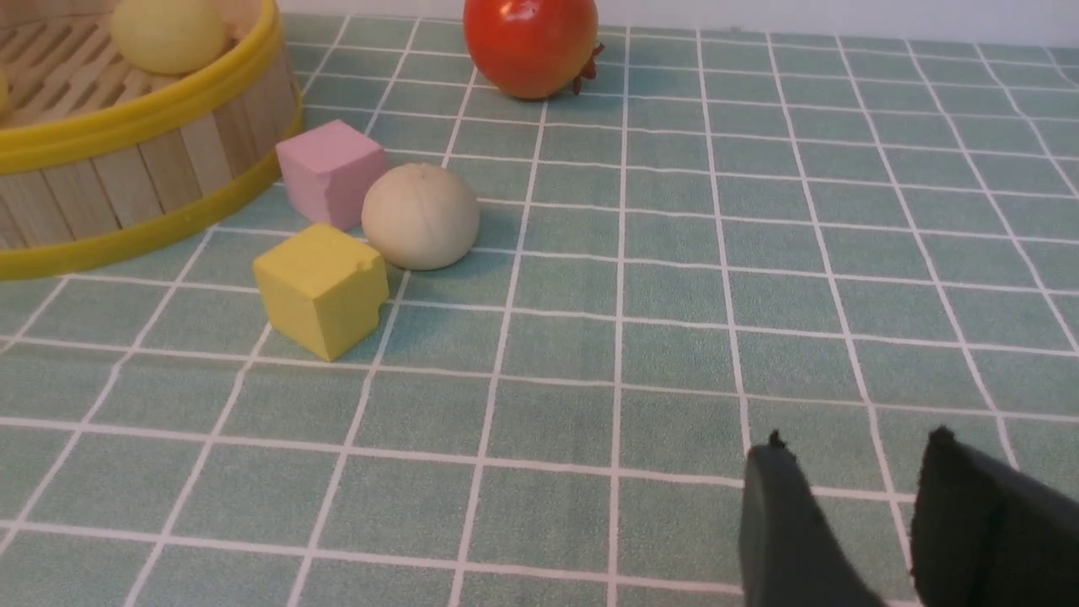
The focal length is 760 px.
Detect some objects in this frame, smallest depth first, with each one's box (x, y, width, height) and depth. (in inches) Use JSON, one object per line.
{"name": "yellow cube", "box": [253, 224, 136, 138], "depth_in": 11.3}
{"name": "round wooden basket", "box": [0, 0, 303, 280], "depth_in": 12.7}
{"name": "pink cube", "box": [276, 120, 112, 111], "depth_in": 13.6}
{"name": "red tomato", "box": [463, 0, 141, 99], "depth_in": 16.7}

